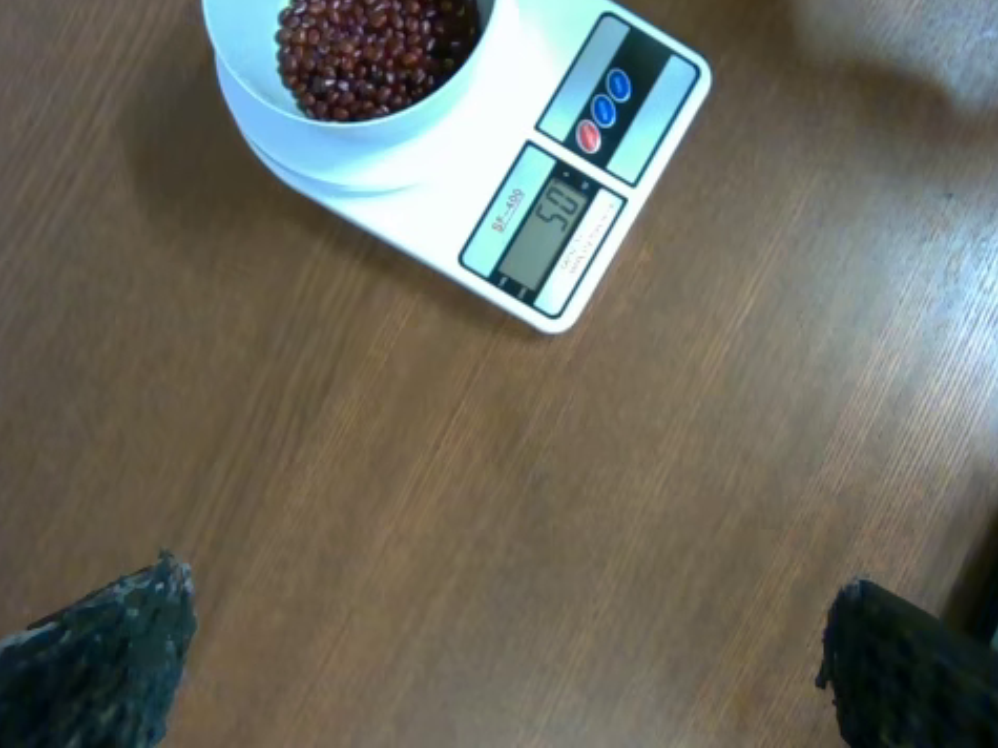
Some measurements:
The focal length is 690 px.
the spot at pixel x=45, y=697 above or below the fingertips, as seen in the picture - below
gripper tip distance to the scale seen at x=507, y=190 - 25.5 centimeters
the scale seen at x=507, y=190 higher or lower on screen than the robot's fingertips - higher
